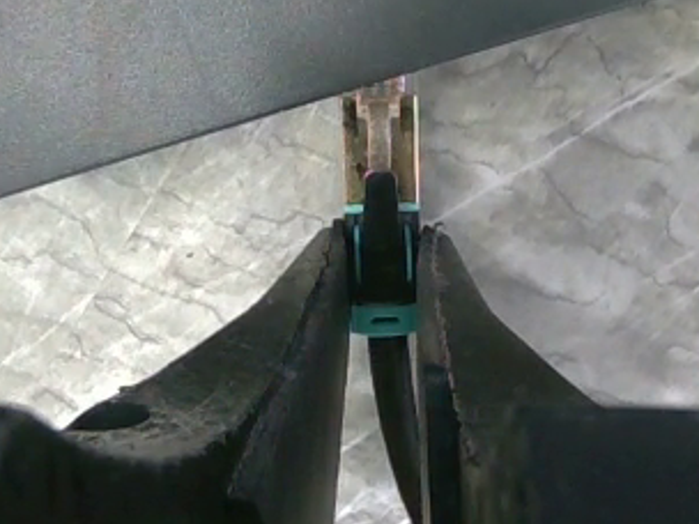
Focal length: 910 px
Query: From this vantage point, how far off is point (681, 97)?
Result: 6 inches.
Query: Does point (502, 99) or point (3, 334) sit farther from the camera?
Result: Point (3, 334), it's more distant.
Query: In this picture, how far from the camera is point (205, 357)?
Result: It's 4 inches away.
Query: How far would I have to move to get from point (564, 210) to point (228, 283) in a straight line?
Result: roughly 2 inches
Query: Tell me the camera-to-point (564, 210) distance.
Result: Close to 6 inches.
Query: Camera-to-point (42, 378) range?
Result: Around 7 inches.
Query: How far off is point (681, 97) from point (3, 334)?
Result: I get 5 inches.
